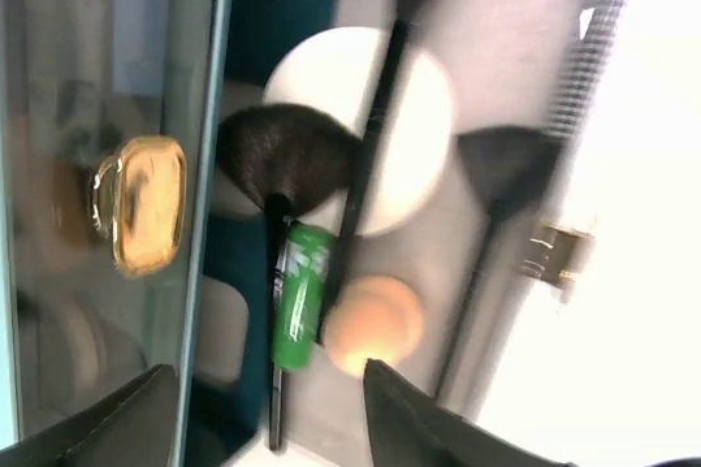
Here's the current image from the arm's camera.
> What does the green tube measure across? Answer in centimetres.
1.8cm
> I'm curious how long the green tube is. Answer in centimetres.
7.3cm
